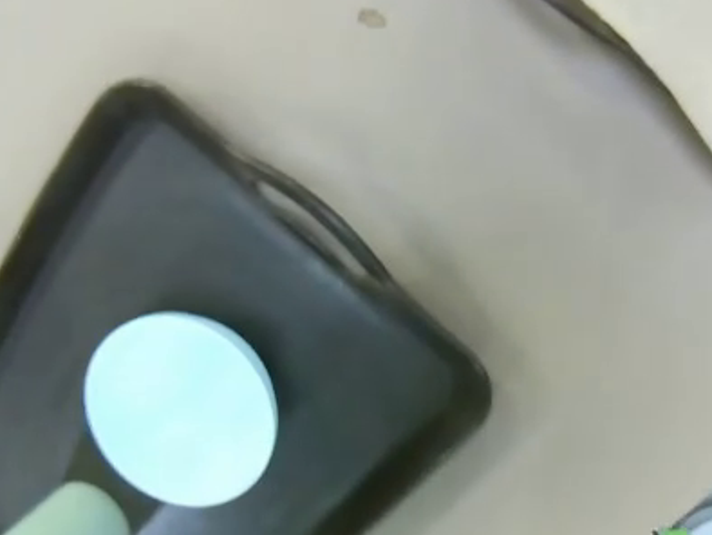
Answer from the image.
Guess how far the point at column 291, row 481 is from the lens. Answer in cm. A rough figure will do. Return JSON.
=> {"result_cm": 41}
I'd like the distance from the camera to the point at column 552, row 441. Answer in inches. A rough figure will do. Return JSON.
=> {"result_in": 15}
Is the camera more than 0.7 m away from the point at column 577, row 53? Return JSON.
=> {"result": false}
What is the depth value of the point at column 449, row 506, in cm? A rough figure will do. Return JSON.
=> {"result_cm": 40}
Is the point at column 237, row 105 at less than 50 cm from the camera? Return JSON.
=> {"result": true}
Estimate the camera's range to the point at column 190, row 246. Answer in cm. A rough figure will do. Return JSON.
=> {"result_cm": 39}
